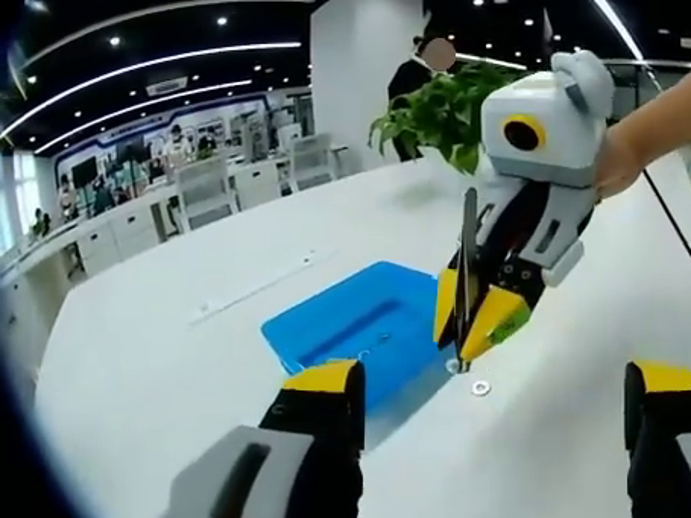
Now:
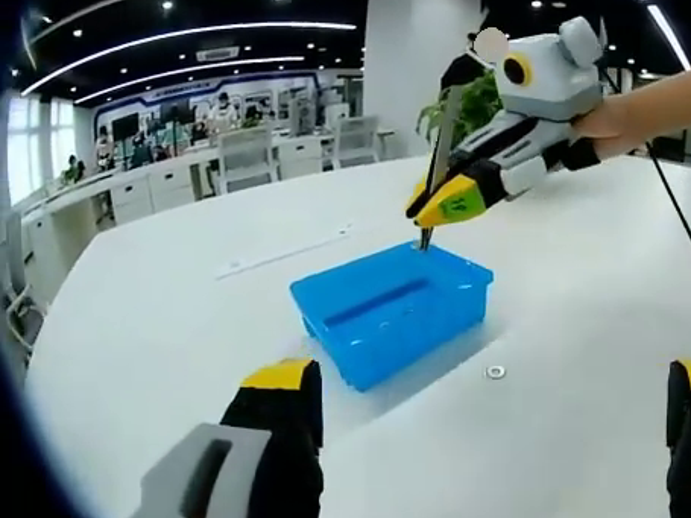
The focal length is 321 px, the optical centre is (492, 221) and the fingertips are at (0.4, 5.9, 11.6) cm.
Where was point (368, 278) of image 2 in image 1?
[337, 308]
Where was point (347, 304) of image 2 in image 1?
[319, 338]
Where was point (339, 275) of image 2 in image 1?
[309, 308]
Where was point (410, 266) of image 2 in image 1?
[377, 289]
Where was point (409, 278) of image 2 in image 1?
[377, 302]
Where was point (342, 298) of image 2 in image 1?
[314, 332]
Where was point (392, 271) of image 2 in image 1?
[360, 296]
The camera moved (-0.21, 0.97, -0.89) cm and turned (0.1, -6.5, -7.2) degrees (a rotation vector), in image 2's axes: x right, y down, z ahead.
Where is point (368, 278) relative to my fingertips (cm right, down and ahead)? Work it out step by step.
Same point in image 1: (337, 308)
Lens distortion: too large to triangulate
Estimated depth ≈ 32.0 cm
Right of the camera ≈ -13.3 cm
Down from the camera ≈ 6.1 cm
From the fingertips = (right, down, depth) - fingertips = (-13.3, 6.1, 32.0) - (0.4, 5.9, 11.6) = (-13.7, 0.2, 20.4) cm
If I closed now, would that point be between the fingertips? no
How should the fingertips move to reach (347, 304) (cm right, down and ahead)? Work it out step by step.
Same point in image 1: (319, 338)
Lens distortion: too large to triangulate
Estimated depth ≈ 30.2 cm
Right of the camera ≈ -15.2 cm
Down from the camera ≈ 8.6 cm
From the fingertips = (right, down, depth) - fingertips = (-15.2, 8.6, 30.2) - (0.4, 5.9, 11.6) = (-15.6, 2.7, 18.6) cm
If I closed now, would that point be between the fingertips? no
